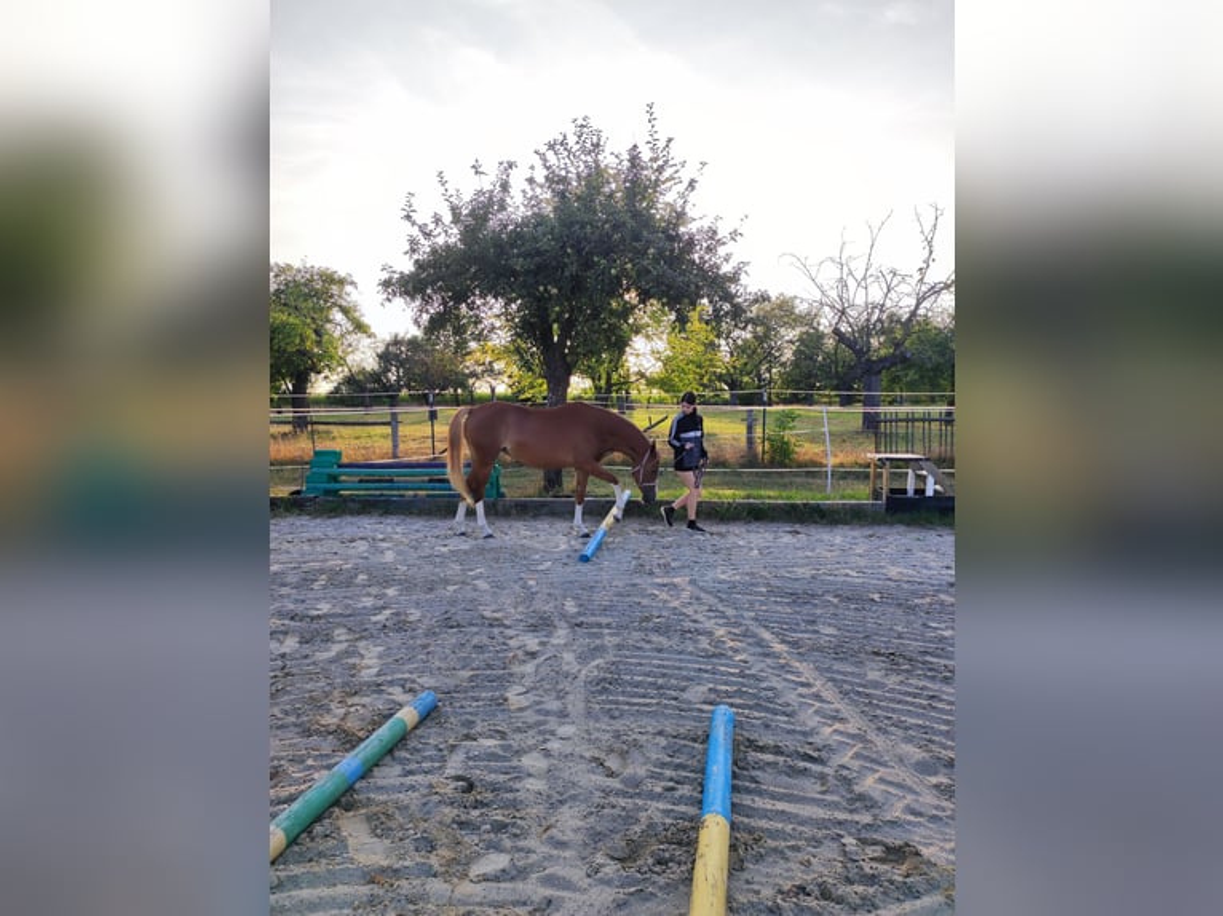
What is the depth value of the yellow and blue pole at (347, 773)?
Depth: 4346 mm.
